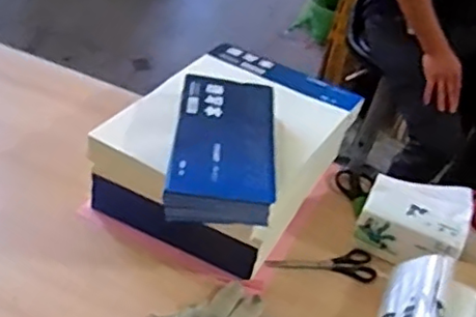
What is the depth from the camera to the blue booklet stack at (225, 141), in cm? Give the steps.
Edge pixels: (218, 79), (219, 225)
True span across the line of sight ~ 19.4 cm
Span in the image = sqrt((219 - 218)**2 + (225 - 79)**2) = 146 px
Focal length ~ 640 px
Distance = focal length * true span / span in the image = 640 * 19.4 / 146 = 85.0 cm
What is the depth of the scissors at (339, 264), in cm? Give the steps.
Edge pixels: (267, 260), (376, 278)
True span across the line of sight ~ 15.8 cm
Span in the image = sqrt((376 - 267)**2 + (278 - 260)**2) = 110 px
Distance = focal length * true span / span in the image = 640 * 15.8 / 110 = 91.9 cm
